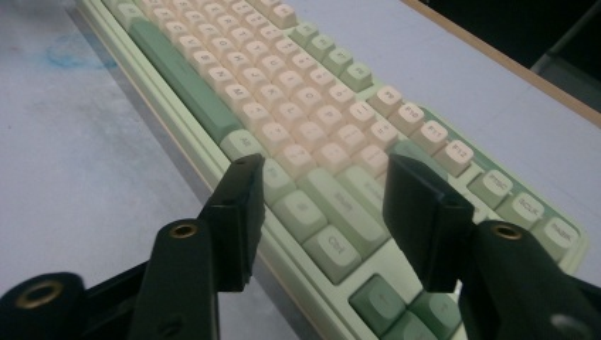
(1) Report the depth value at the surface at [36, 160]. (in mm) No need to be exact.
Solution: approximately 160 millimetres
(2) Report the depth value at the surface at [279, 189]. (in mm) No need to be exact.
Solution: approximately 150 millimetres
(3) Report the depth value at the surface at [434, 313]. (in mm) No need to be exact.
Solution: approximately 127 millimetres
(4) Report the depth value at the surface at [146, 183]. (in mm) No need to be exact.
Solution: approximately 167 millimetres
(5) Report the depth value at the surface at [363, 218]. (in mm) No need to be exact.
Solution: approximately 147 millimetres
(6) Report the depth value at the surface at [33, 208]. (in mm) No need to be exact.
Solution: approximately 145 millimetres
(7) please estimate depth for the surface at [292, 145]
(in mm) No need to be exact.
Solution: approximately 167 millimetres
